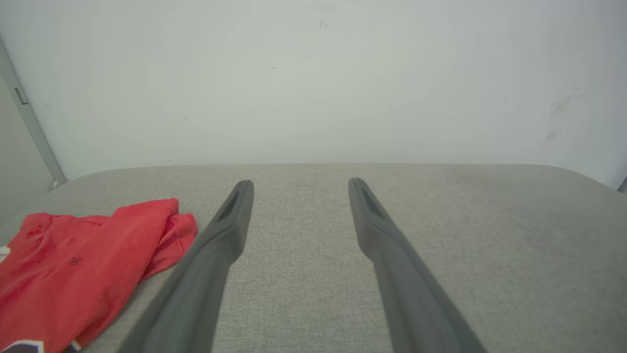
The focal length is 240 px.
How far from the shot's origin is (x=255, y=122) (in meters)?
0.585

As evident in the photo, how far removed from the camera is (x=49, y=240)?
24.8 centimetres

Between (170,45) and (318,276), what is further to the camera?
(170,45)

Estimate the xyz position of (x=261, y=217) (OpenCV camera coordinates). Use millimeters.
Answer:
(-66, 62, 310)

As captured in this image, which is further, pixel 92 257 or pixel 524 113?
pixel 524 113

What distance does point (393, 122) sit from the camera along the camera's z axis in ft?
2.048

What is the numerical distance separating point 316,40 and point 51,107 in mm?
619

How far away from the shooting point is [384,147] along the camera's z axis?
65.6 cm

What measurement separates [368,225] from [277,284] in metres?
0.180

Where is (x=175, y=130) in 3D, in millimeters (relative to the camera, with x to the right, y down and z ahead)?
(-330, -95, 574)

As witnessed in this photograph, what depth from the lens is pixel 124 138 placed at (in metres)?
0.569

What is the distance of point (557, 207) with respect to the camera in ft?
1.205

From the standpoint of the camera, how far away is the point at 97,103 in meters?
0.524

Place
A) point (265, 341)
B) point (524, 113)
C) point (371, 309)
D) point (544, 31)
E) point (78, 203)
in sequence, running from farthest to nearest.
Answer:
point (524, 113) → point (544, 31) → point (78, 203) → point (371, 309) → point (265, 341)

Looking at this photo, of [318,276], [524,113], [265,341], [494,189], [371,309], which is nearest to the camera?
[265,341]

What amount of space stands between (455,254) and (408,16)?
19.65 inches

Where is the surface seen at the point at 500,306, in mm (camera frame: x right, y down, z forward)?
(179, 130, 218)

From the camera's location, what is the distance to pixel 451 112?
633 millimetres

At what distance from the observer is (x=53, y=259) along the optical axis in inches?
9.06

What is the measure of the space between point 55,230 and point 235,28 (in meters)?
0.450

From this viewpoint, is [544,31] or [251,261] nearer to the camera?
[251,261]

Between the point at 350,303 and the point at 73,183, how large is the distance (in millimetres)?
490

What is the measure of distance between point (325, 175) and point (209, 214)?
0.196m
